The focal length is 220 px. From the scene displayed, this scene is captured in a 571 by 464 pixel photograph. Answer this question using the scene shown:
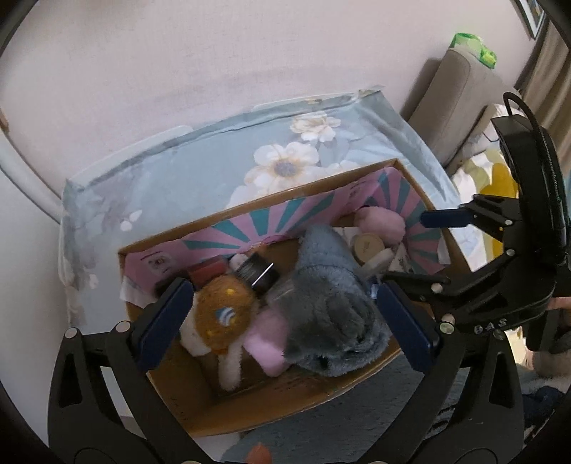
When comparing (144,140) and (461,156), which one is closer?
(144,140)

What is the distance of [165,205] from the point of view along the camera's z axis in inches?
11.97

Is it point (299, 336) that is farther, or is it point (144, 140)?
point (144, 140)

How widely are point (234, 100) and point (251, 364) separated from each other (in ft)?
1.249

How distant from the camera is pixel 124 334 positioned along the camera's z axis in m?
0.062

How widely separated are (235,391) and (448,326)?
244 mm

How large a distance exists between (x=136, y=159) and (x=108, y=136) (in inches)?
2.79

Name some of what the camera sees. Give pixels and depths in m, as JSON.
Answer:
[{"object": "black jar", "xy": [259, 273], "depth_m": 0.224}]

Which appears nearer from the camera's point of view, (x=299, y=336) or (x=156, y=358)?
(x=156, y=358)

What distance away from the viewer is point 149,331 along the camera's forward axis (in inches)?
2.63

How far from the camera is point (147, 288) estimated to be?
18.3 cm

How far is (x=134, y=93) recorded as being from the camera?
0.210 metres

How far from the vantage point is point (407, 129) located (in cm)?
33.4

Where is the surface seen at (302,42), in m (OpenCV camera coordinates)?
(0.024, -0.286, 0.254)

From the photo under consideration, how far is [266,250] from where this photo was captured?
272mm

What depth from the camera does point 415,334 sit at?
70 mm

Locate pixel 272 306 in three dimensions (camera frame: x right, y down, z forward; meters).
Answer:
(-0.013, 0.074, 0.205)

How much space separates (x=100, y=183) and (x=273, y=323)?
0.374 metres
